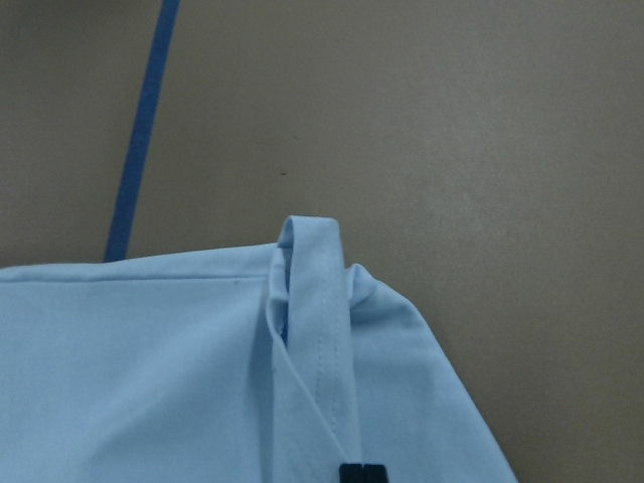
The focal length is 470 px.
How far away does the spot at (269, 208) sit from the point where this was shot? Use centimetres. Number only.
22.0
Work out how far the spot at (446, 297) is from the camera's viewpoint. Use centimetres. Number only.
20.3
From this vantage point, how far off is the spot at (569, 66)? Use centimetres. Number only.
24.4
What is the distance between the camera and the spot at (324, 196)? Use centimetres. Number only.
22.2
Could you work out the distance between the spot at (446, 297) and the spot at (269, 208)? Use centimetres. Number only.
9.0
How much distance separates the camera from the spot at (404, 25)? Use centimetres. Number only.
25.6
Of the spot at (410, 443) and the spot at (159, 175), is the latter farther from the camera? (Y/N)
Y.
